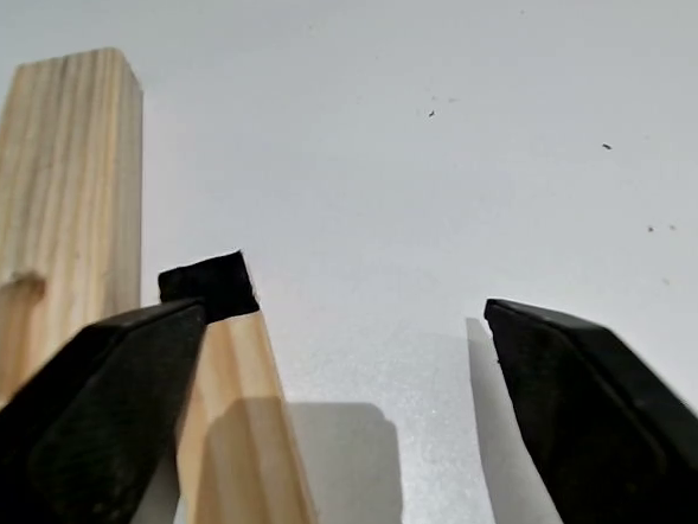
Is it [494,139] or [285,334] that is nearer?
[285,334]

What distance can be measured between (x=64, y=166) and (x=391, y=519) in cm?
15.1

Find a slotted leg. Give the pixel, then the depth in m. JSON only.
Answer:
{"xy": [63, 218], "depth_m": 0.115}

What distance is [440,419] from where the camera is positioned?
0.312ft

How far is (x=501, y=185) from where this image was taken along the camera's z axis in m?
0.134

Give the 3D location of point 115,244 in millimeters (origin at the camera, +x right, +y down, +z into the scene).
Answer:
(-72, -5, 112)

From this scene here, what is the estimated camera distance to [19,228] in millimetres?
113

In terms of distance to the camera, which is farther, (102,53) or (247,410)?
(102,53)

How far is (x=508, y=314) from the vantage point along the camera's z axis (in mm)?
88

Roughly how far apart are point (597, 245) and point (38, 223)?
18.0 centimetres

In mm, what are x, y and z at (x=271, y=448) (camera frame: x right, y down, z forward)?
(-19, 47, 87)

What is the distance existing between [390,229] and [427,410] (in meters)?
0.059

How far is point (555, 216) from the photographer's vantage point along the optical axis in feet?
0.415

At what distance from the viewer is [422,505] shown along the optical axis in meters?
0.085

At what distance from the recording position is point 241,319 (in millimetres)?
105

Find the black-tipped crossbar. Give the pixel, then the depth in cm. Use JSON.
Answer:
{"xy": [249, 408], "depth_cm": 9.2}

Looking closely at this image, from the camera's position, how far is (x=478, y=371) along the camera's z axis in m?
0.101

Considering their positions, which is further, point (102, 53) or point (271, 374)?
point (102, 53)
